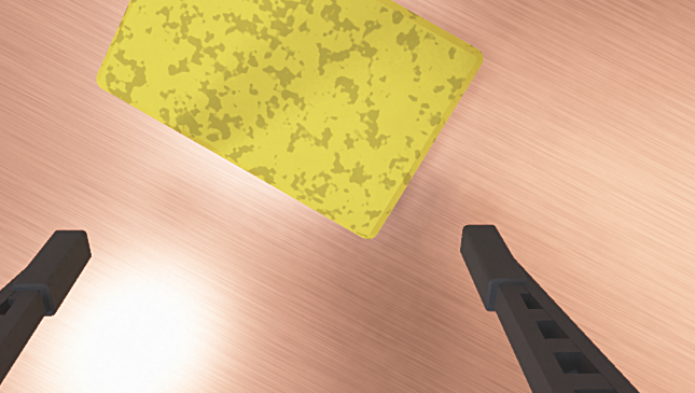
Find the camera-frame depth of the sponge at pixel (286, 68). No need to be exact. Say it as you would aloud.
fourteen centimetres
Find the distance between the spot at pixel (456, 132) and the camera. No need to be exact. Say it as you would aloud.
seventeen centimetres
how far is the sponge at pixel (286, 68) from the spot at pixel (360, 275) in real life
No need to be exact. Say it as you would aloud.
eight centimetres
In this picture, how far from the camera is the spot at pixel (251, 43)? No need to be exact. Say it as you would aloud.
fourteen centimetres
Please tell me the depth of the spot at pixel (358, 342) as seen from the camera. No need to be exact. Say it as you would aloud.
nineteen centimetres
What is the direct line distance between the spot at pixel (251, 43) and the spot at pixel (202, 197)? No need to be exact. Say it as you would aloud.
six centimetres
